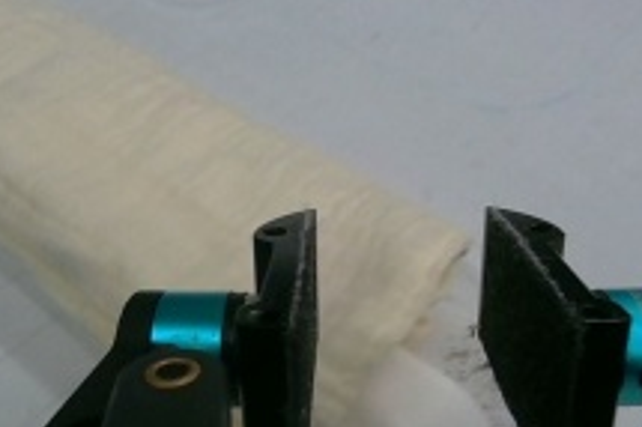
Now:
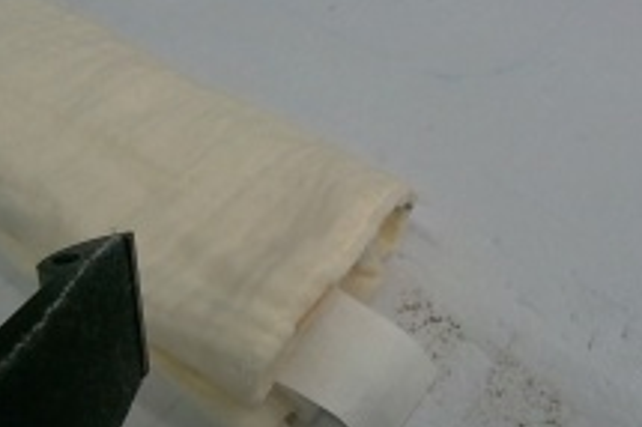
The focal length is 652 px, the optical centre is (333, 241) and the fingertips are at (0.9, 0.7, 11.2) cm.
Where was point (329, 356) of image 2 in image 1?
[383, 414]
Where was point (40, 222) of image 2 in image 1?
[101, 268]
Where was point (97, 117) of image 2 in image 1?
[158, 162]
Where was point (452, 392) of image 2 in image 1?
out of view
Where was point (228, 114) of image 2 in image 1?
[282, 158]
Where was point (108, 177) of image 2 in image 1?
[170, 228]
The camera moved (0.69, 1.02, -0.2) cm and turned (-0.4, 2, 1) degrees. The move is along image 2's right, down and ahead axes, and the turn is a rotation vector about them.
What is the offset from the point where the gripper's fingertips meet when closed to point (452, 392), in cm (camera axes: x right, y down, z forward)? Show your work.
In image 1: out of view, so can't triangulate
Estimated depth ~ 15.5 cm
Right of the camera = (x - centre x) * depth / focal length = (452 - 333) * 15.5 / 652 = 2.8 cm
Down from the camera = (y - centre y) * depth / focal length = (392 - 241) * 15.5 / 652 = 3.6 cm
From the fingertips = (right, down, depth) - fingertips = (2.8, 3.6, 15.5) - (0.9, 0.7, 11.2) = (1.9, 2.9, 4.3) cm
Between the fingers? no
